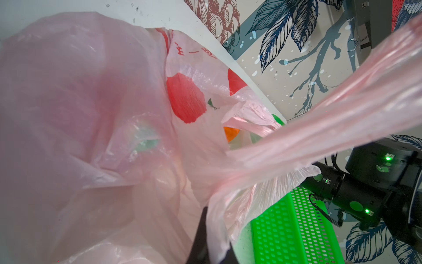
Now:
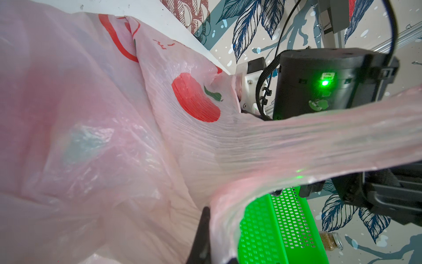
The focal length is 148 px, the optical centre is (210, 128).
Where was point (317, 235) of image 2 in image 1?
[342, 260]
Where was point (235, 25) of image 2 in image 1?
[264, 37]
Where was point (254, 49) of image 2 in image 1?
[281, 61]
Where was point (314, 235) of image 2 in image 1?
[337, 259]
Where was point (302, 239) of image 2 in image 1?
out of view
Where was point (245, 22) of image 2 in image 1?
[274, 34]
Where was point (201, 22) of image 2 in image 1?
[231, 33]
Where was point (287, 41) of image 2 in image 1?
[317, 54]
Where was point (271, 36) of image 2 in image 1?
[300, 49]
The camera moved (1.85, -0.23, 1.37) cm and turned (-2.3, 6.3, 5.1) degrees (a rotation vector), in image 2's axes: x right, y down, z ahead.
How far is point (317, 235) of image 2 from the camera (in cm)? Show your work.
In image 1: (342, 260)
Lens distortion: small, but non-square pixels can throw off triangulation
Depth ≈ 37.6 cm
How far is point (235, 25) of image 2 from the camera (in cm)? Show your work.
In image 1: (264, 37)
Lens distortion: small, but non-square pixels can throw off triangulation
Depth ≈ 55.4 cm
